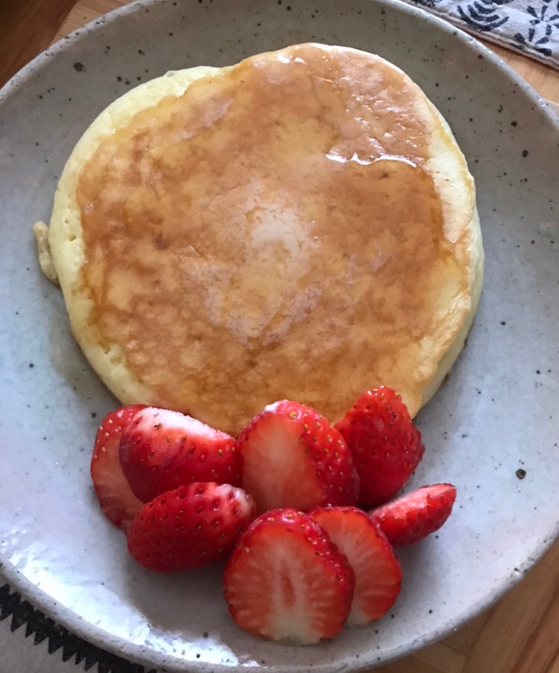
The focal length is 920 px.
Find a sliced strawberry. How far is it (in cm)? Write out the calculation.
Location: (288, 580)
Endpoints: (252, 523), (326, 638)
Size in the image = √((326 − 252)² + (638 − 523)²) = 137 px
Physical size ≈ 3.5 cm
Depth = focal length × physical size / size in the image = 920 × 3.5 / 137 = 23.5 cm
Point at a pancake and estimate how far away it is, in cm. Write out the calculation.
Location: (270, 238)
Endpoints: (43, 256), (475, 220)
Size in the image = √((475 − 43)² + (256 − 220)²) = 433 px
Physical size ≈ 13.1 cm
Depth = focal length × physical size / size in the image = 920 × 13.1 / 433 = 27.8 cm
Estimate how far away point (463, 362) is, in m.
0.289
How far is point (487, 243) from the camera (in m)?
0.300
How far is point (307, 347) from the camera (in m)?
0.270
